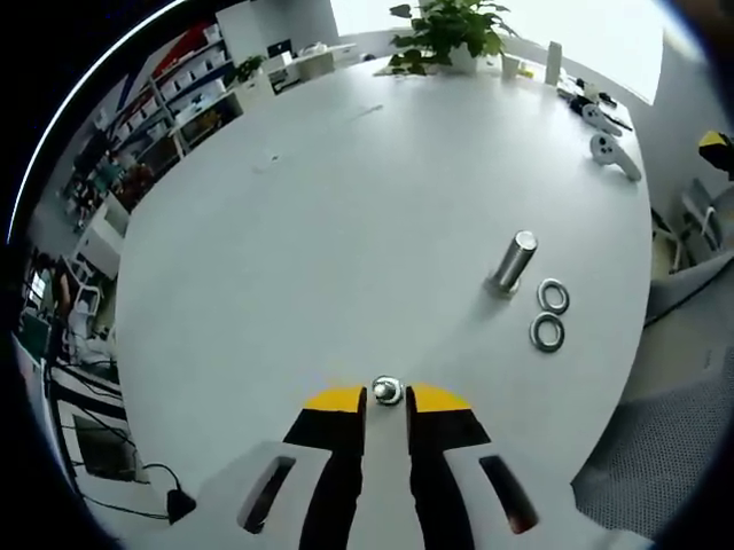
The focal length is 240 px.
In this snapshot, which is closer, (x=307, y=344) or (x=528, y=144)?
(x=307, y=344)

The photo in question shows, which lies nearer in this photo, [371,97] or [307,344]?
[307,344]

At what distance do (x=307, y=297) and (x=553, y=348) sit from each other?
22.8cm

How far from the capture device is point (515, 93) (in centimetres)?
45.9

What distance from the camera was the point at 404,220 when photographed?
0.252m

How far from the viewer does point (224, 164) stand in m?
0.423

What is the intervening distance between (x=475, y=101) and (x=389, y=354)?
1.838ft

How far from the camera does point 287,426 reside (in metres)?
0.164

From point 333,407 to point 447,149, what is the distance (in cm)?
35.1

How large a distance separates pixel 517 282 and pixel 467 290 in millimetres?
47

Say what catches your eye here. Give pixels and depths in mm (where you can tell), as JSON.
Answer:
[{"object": "white table", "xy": [321, 218], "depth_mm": 271}, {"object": "potted plant", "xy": [447, 34]}, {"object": "short metal stud", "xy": [510, 262], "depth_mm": 161}]

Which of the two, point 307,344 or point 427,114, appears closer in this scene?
point 307,344

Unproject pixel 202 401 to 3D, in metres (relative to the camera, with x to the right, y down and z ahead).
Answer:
(-0.189, 0.129, 0.178)

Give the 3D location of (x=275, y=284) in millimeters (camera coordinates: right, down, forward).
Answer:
(-110, 6, 234)

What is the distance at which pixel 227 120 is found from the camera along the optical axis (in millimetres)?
2708

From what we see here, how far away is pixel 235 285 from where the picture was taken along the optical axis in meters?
0.242

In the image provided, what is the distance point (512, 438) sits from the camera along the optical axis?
0.450 feet

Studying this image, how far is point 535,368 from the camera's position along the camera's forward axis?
161mm
